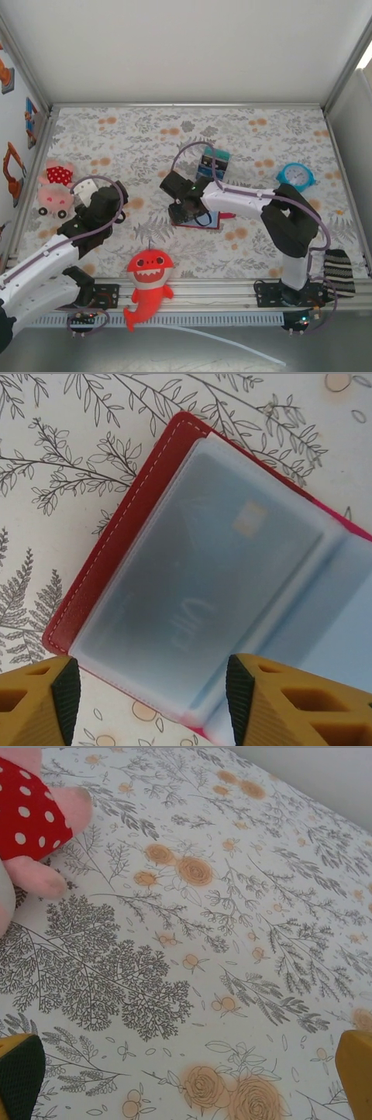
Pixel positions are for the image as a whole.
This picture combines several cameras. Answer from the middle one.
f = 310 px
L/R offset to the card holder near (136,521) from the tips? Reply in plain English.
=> It comes to 0.6 centimetres left.
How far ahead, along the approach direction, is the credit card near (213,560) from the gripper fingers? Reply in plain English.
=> Still 3.0 centimetres.
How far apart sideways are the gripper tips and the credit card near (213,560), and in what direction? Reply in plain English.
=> For the credit card near (213,560): 2.2 centimetres right.
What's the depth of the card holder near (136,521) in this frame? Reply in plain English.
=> 11.3 centimetres, roughly.
